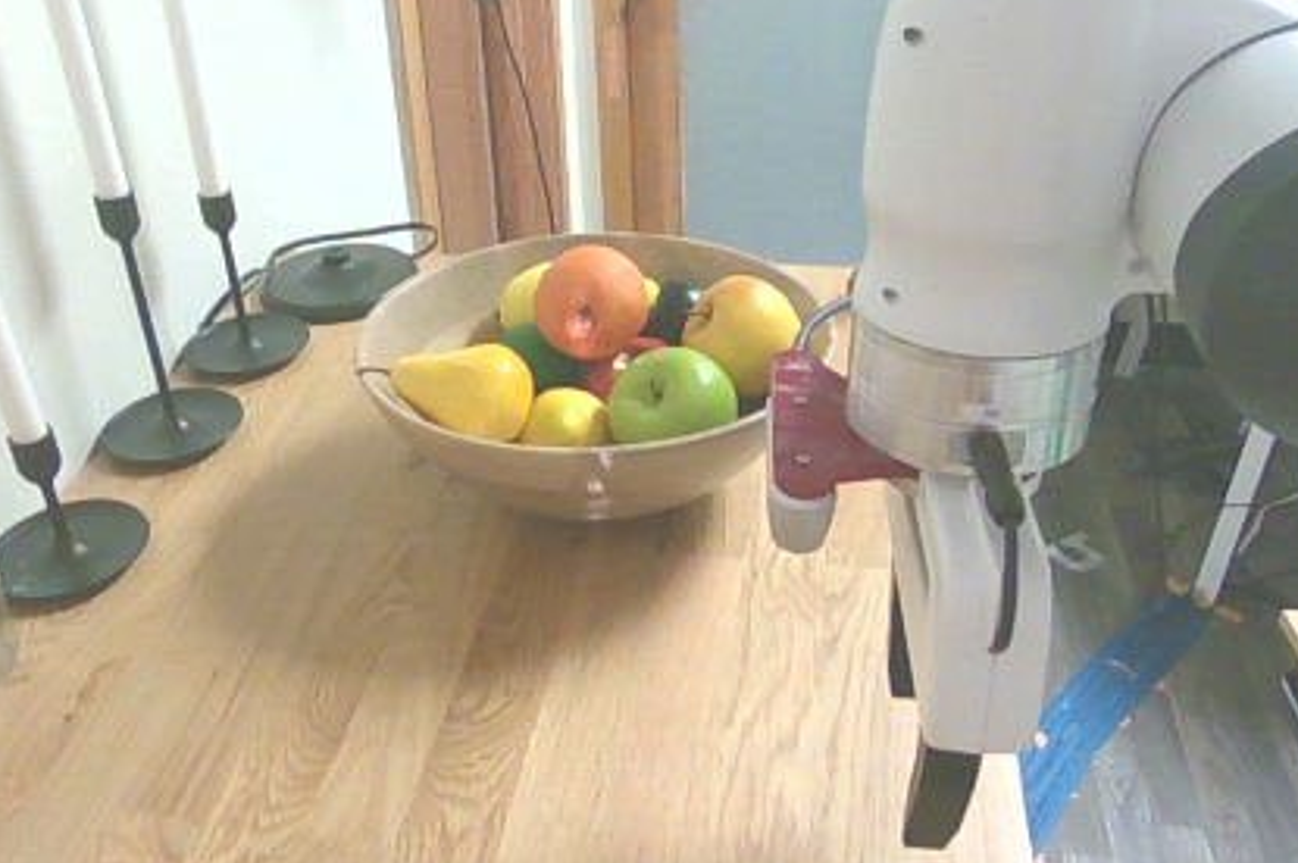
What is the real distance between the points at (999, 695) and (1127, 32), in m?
0.209
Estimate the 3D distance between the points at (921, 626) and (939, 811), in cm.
10.4
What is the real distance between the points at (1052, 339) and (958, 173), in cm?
6.6
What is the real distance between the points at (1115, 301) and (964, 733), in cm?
15.3
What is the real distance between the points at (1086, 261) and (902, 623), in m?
0.221
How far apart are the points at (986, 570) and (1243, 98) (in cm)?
15.8
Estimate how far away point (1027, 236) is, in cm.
38.4
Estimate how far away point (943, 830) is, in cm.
49.5
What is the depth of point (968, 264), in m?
0.396
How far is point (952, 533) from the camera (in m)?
0.402
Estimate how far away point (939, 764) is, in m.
0.470
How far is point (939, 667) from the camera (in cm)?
40.0
